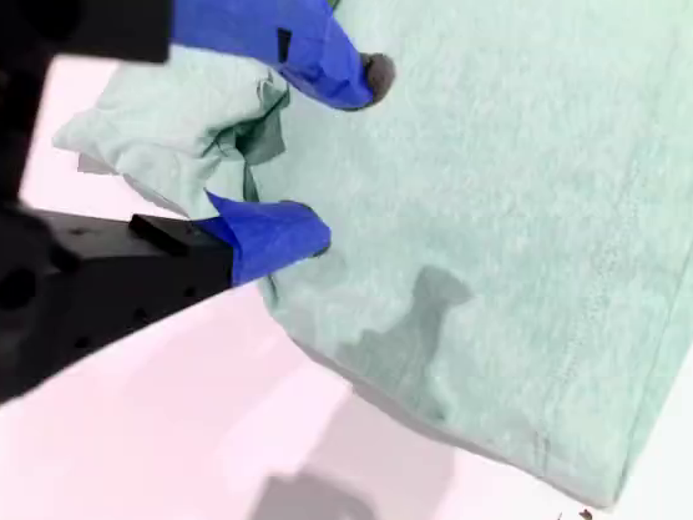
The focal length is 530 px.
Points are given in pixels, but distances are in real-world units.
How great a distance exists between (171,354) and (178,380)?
1.2cm

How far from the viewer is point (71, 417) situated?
0.697 ft

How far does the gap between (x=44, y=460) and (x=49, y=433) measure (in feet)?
0.034

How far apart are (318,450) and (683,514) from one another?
0.088 m

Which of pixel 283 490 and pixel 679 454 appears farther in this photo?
pixel 283 490

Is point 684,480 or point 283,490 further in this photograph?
point 283,490

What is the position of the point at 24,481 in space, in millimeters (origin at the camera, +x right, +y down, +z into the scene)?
(-119, 90, 213)

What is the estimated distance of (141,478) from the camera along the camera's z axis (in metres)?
0.185

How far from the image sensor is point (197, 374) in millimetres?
188

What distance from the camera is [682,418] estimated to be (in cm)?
11.4

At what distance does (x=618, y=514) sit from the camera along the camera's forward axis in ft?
0.382

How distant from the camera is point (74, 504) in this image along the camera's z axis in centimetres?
19.6

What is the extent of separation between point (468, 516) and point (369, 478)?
0.027 metres

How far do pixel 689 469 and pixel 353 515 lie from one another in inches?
3.17

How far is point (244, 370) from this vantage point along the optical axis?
178 mm

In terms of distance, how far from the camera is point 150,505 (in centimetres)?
17.9

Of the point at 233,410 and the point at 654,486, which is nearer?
the point at 654,486

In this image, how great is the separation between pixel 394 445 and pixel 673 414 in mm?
67

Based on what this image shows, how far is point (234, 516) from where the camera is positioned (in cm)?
16.2

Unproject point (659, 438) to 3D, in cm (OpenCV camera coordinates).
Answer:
(6.7, 4.2, 11.5)

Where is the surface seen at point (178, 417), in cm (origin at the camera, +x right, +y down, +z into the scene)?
(-5.5, 5.7, 18.5)
